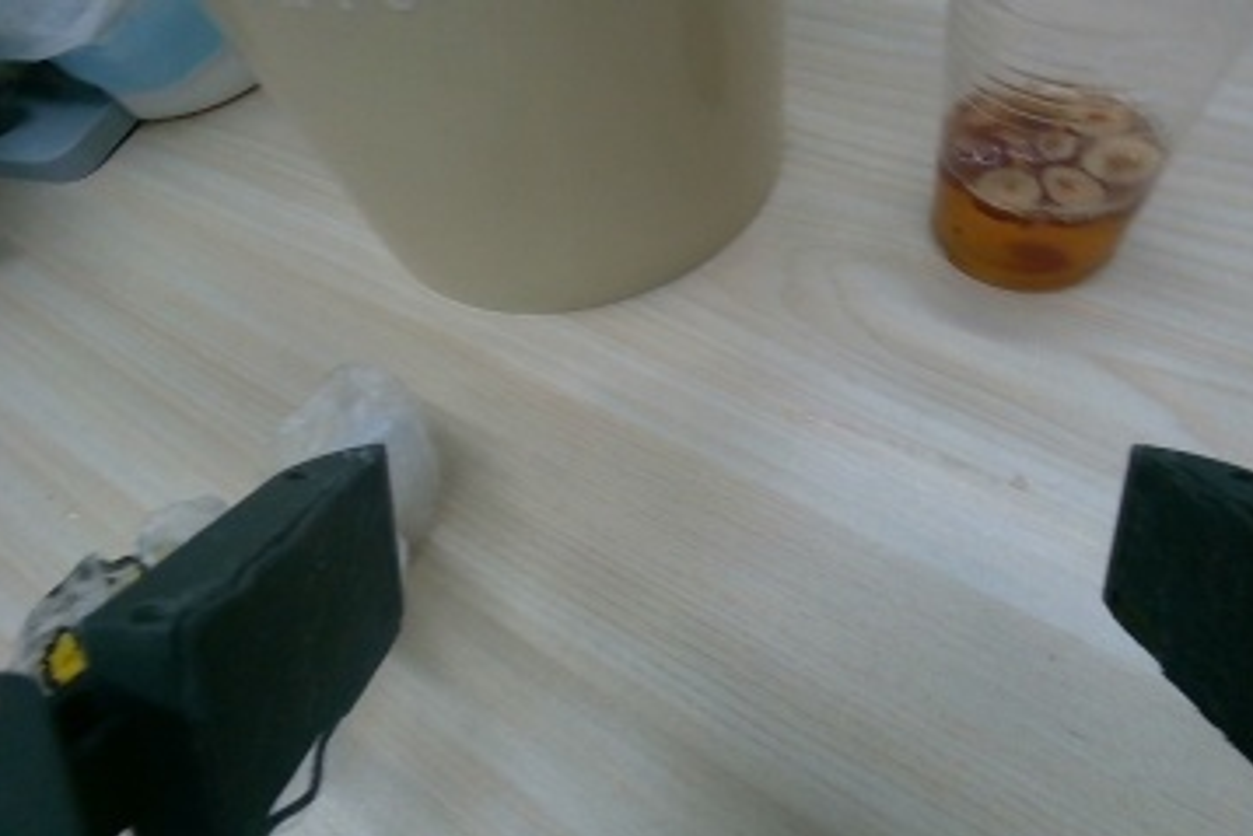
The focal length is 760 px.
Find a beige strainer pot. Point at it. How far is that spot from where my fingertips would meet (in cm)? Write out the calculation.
Where the fingertips would meet: at (741, 477), depth ≈ 11.2 cm
Beige strainer pot: at (519, 141), depth ≈ 16.6 cm
Ahead = object depth - fingertip depth = 16.6 - 11.2 = 5.4 cm
Right of the fingertips ≈ -4.4 cm
Down from the fingertips ≈ -7.0 cm
Distance = √(ahead² + right² + down²) = √(5.4² + (-4.4)² + (-7.0)²) = 9.9 cm
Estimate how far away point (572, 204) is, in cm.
18.2
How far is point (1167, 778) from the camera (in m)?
0.136
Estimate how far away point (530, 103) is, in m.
0.159
